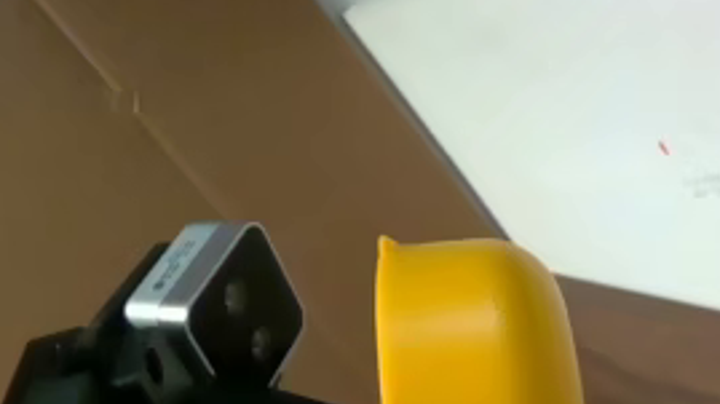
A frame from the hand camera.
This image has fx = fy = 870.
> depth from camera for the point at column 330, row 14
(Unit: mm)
911
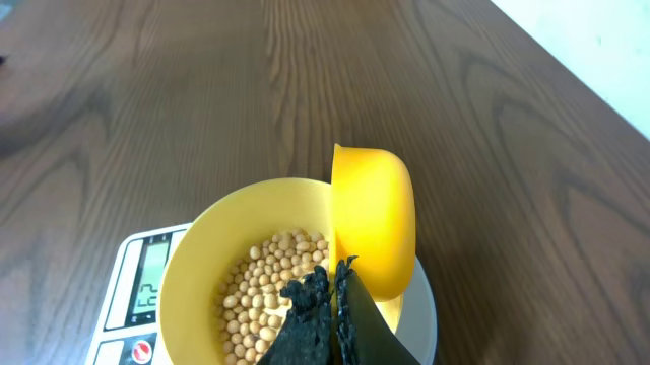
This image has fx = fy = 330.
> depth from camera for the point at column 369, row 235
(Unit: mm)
109
